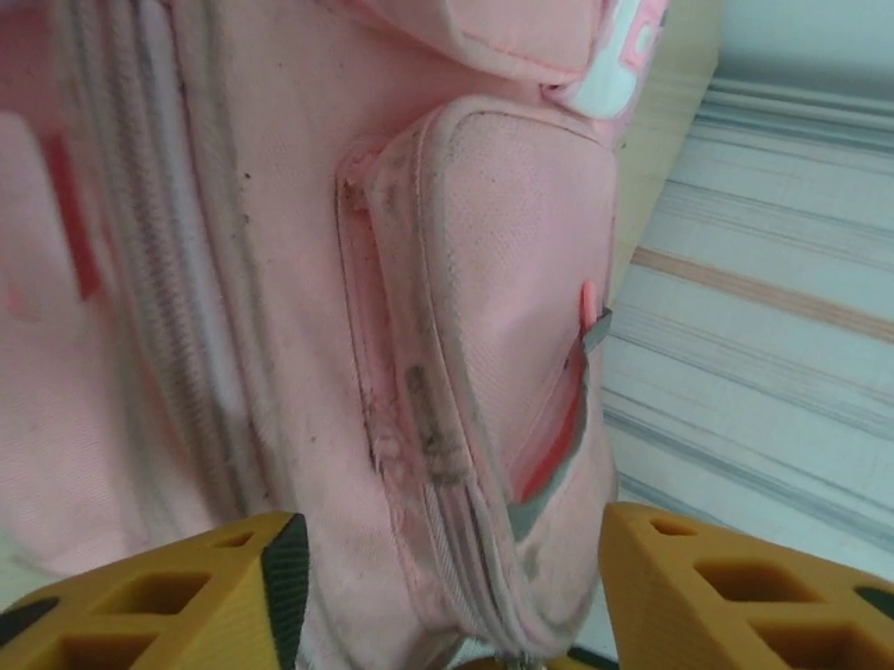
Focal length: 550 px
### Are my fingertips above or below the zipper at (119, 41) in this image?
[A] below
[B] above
A

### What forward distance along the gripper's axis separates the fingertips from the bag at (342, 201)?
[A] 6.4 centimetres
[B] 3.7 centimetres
B

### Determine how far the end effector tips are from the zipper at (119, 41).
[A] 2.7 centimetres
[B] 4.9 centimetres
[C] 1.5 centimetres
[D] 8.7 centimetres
D

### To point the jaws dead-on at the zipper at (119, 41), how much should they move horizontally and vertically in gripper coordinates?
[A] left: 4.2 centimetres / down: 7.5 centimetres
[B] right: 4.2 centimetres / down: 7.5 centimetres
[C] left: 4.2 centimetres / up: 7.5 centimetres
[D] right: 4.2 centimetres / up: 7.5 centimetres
C

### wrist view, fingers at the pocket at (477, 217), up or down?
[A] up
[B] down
A

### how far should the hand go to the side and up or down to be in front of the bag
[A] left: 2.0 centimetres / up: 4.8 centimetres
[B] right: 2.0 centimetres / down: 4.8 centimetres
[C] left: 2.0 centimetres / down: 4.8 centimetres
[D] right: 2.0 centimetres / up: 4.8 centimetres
A

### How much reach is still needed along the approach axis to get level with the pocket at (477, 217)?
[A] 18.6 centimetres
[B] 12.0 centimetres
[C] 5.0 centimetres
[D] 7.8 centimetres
C

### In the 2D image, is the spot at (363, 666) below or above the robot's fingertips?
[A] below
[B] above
A

